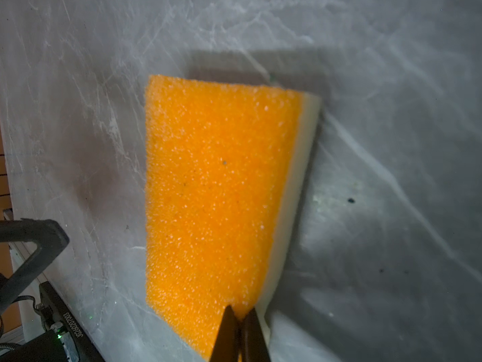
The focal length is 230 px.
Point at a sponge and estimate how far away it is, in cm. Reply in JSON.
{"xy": [231, 135], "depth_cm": 8.7}
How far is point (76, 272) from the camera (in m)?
0.252
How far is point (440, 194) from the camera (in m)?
0.065
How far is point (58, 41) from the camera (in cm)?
18.9
